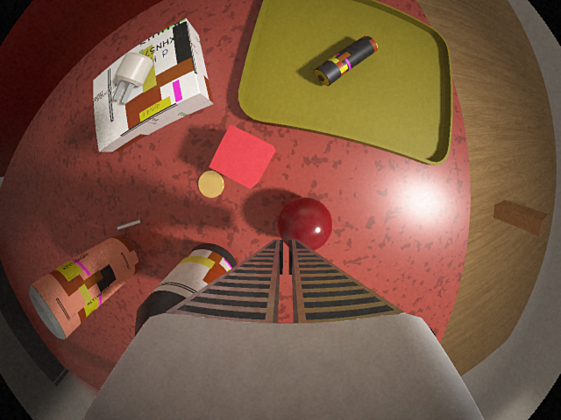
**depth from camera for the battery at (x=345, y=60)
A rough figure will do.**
Its depth is about 5 in.

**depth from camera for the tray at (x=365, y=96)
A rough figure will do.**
Its depth is about 6 in.

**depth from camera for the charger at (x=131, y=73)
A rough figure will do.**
Its depth is about 4 in.

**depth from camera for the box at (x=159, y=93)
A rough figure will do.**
Its depth is about 5 in.

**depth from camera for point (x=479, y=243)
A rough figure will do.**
Its depth is about 45 in.

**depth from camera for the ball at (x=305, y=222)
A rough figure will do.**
Its depth is about 5 in.

